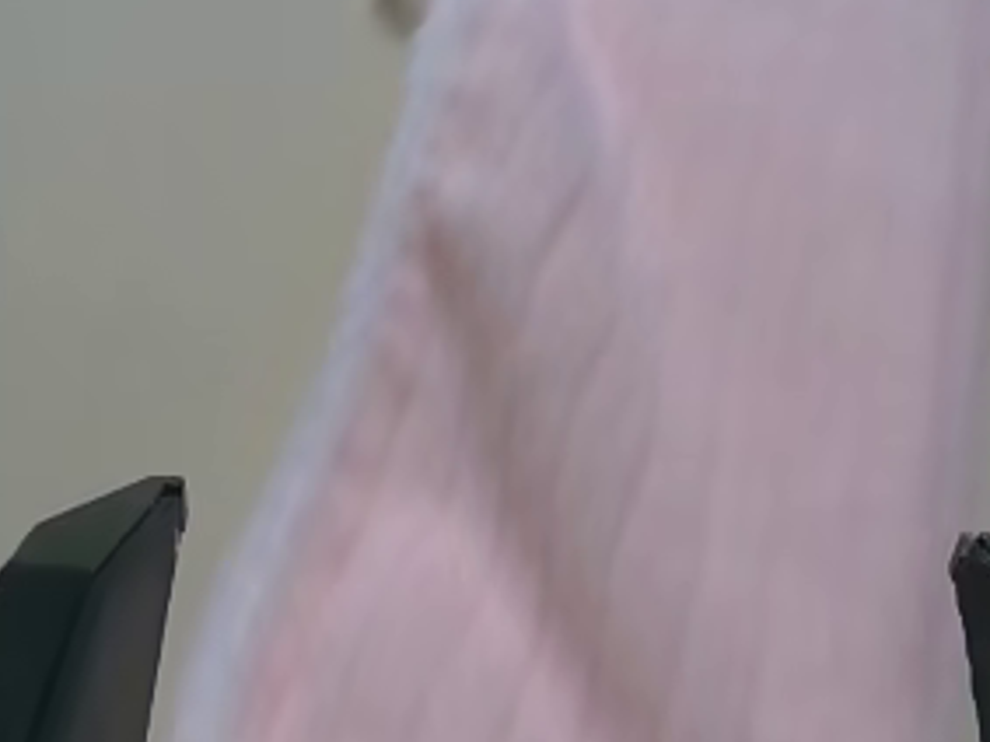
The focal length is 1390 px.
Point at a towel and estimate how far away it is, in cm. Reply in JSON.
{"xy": [697, 337], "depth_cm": 23.1}
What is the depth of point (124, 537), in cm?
10.8
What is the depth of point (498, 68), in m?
0.252
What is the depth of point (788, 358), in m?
0.228
